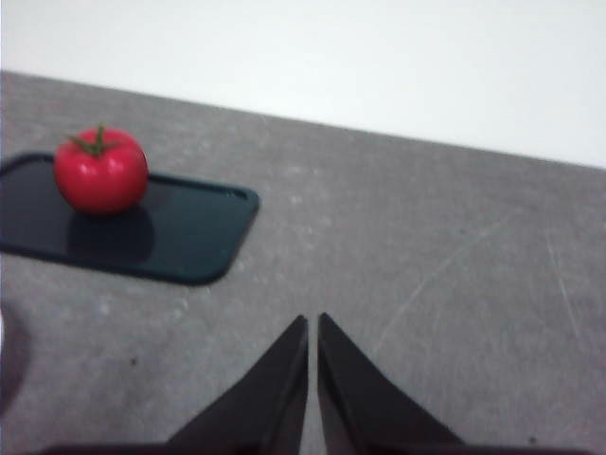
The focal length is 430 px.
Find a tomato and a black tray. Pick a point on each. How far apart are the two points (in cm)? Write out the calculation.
Tomato: at (101, 172), depth ≈ 36.2 cm
Black tray: at (188, 237), depth ≈ 38.5 cm
Offset across the image ≈ 8.7 cm
Depth offset = 38.5 − 36.2 = 2.3 cm
Total distance = √(offset across the image² + depth offset²) = √(8.7² + 2.3²) = 9.0 cm
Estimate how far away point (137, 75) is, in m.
0.714
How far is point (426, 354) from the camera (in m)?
0.309
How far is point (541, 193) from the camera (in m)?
0.587
